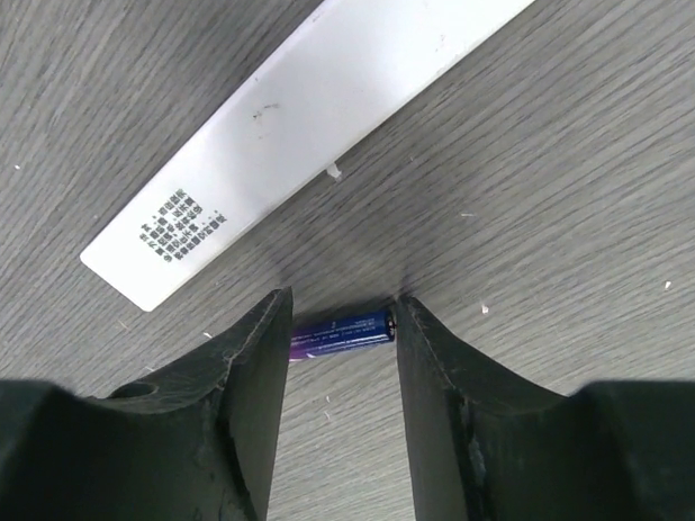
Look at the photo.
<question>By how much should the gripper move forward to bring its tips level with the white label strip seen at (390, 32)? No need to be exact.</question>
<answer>22 mm.</answer>
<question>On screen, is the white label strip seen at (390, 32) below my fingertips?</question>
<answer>No.</answer>
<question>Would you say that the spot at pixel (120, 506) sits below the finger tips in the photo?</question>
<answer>Yes.</answer>
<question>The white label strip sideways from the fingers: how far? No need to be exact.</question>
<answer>Right by 11 mm.</answer>
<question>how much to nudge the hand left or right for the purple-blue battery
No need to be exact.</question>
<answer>Right by 7 mm.</answer>
